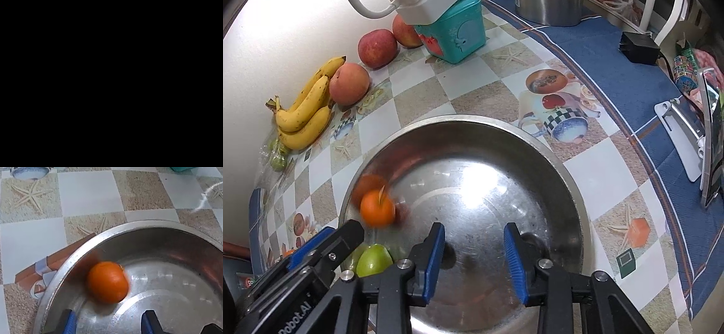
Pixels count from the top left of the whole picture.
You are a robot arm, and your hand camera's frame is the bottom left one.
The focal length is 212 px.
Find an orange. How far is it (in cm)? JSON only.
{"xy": [107, 282], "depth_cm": 16.8}
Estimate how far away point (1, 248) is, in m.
0.184
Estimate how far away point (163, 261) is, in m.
0.211
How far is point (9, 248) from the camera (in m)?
0.186
